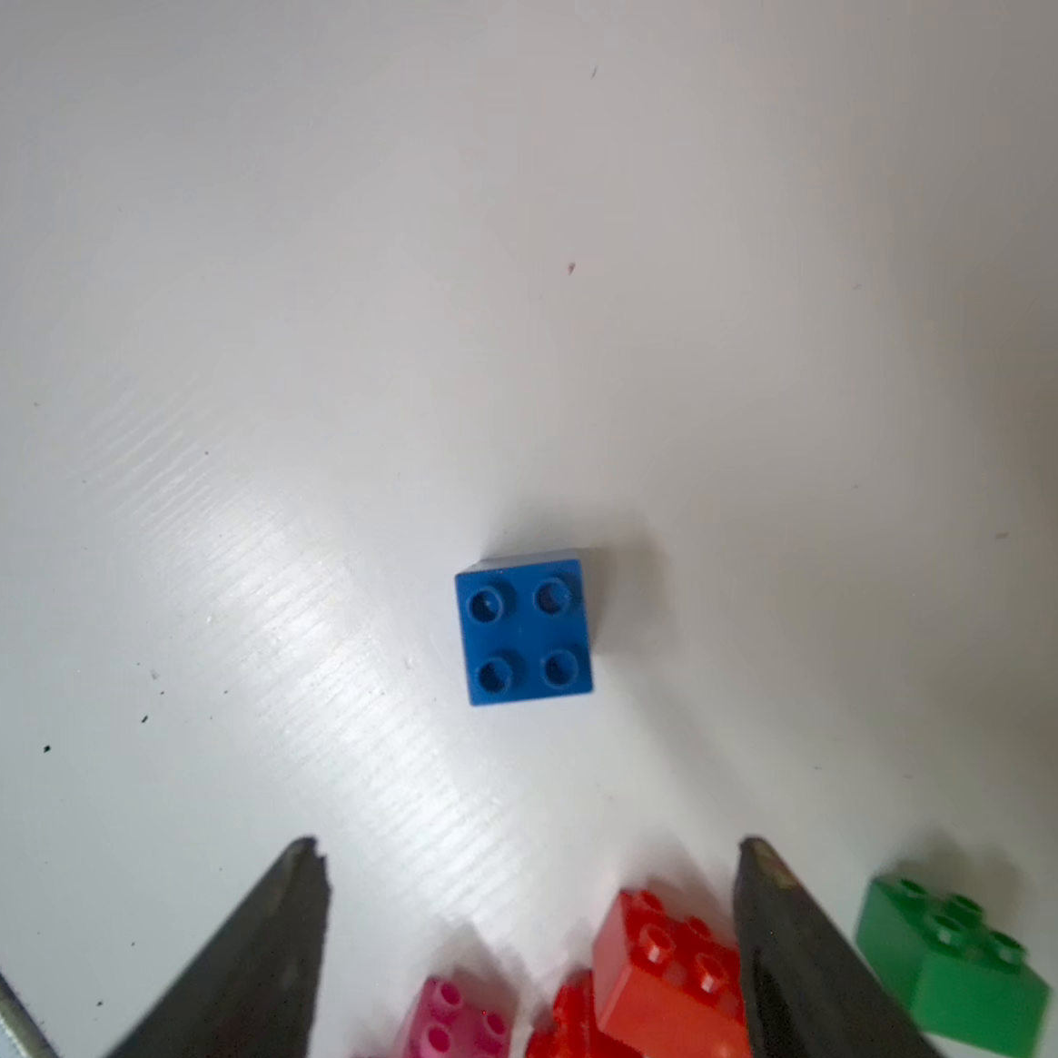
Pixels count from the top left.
(1) Give an estimate of the distance between the red brick at (669, 982) and the pink brick at (447, 1038). Give it in cm. No need to be exact. Use a full sentence.
Solution: The distance from the red brick at (669, 982) to the pink brick at (447, 1038) is 6 cm.
(2) To grasp the blue brick at (524, 627), what opening width is needed (cm)? No need to be exact. Use a full sentence.
Solution: The real-world width of the blue brick at (524, 627) is close to 3 cm.
(3) Estimate the camera's range to the blue brick at (524, 627). Give it in cm. No need to be exact. Use a full sentence.
Solution: The camera is separated from the blue brick at (524, 627) by 15 cm.
